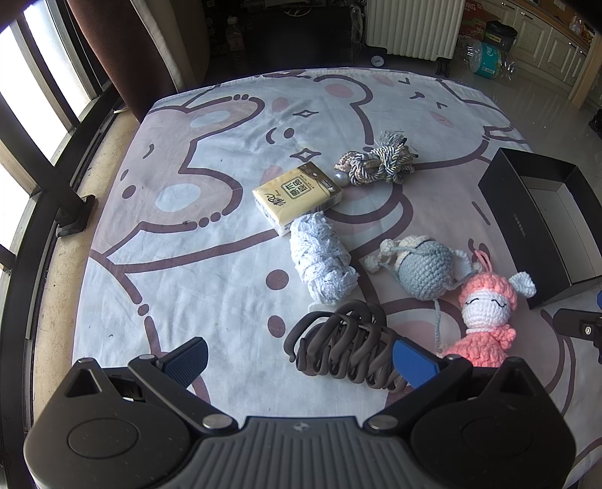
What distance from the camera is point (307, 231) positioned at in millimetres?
229

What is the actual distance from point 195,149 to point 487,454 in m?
0.425

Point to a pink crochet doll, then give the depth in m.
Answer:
[485,316], 0.191 m

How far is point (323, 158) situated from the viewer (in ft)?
1.052

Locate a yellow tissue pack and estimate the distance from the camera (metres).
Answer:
(297, 196), 0.266 metres

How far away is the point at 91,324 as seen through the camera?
0.842 ft

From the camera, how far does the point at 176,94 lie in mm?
444

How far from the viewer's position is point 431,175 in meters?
0.306

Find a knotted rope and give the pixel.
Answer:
(376, 163)

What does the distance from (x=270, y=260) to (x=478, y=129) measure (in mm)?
416

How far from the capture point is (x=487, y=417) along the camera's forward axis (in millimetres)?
51

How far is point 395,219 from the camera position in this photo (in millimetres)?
280

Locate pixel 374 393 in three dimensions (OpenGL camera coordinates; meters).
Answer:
(0.062, -0.098, -0.212)

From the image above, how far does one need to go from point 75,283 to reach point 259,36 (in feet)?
2.702

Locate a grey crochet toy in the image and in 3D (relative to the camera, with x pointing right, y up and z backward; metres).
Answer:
[423,269], at (0.099, 0.004, -0.211)

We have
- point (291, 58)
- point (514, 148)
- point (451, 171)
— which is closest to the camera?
point (451, 171)

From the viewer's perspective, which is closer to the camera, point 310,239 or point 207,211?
point 310,239

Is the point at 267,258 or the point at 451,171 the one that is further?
the point at 451,171

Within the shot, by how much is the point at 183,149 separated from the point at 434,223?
0.350 m

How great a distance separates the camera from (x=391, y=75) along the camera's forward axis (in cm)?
41.2

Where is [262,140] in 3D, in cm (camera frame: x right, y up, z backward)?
(-5.1, 18.1, -34.6)
